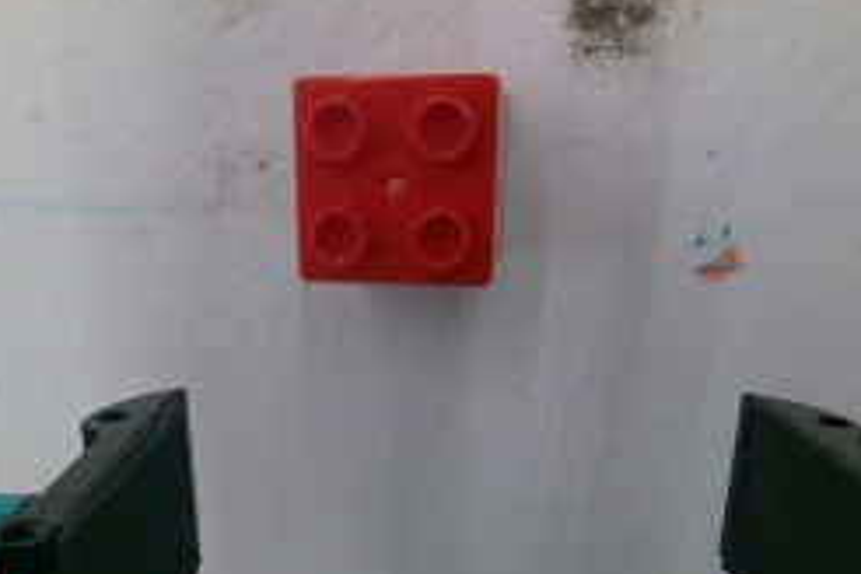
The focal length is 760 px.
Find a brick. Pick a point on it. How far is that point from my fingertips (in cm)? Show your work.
Where the fingertips would meet: at (454, 446), depth ≈ 11.2 cm
Brick: at (404, 180), depth ≈ 11.8 cm
Forward = object depth - fingertip depth = 11.8 - 11.2 = 0.6 cm
Right of the fingertips ≈ -0.7 cm
Down from the fingertips ≈ -4.1 cm
Straight-line distance = √(forward² + right² + down²) = √(0.6² + (-0.7)² + (-4.1)²) = 4.2 cm
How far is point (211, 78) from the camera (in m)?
0.160
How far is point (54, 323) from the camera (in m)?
0.185
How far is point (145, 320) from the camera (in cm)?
18.0
